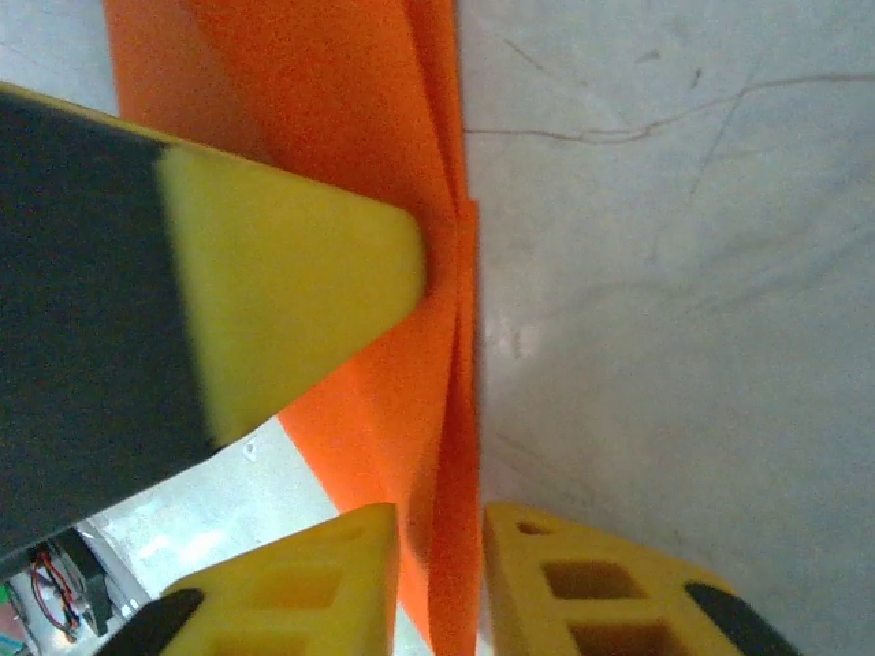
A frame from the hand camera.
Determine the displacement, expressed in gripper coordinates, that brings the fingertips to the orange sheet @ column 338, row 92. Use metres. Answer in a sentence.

Go 0.016 m left, 0.069 m up and 0.025 m forward.

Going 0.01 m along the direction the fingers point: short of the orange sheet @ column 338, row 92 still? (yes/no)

Yes

